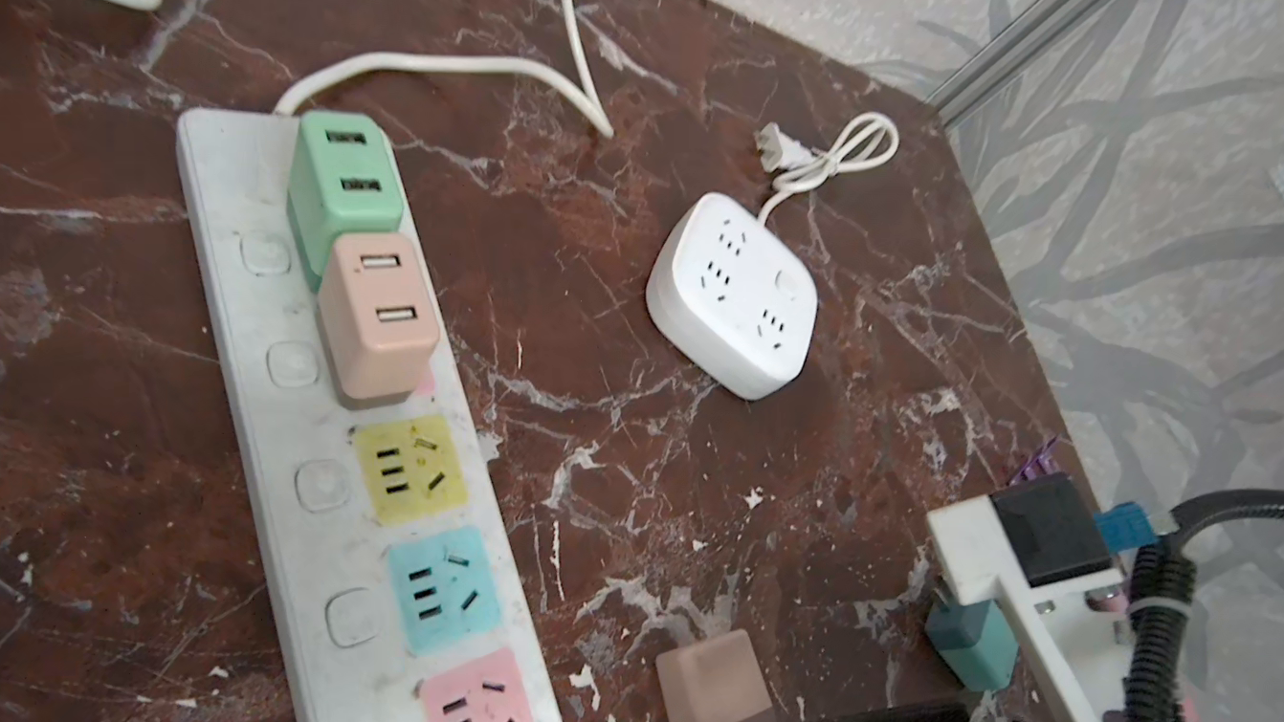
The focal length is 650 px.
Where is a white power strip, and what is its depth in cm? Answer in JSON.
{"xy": [358, 672], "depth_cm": 20.2}
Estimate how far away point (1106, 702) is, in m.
0.195
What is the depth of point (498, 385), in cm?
30.0
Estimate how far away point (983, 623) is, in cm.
37.5
